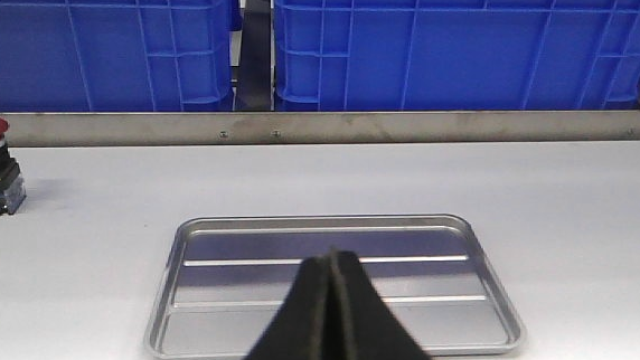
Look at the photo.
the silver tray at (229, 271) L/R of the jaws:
left
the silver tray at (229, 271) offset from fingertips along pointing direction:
24.9 centimetres
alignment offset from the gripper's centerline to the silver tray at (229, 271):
7.1 centimetres to the left, 15.7 centimetres down
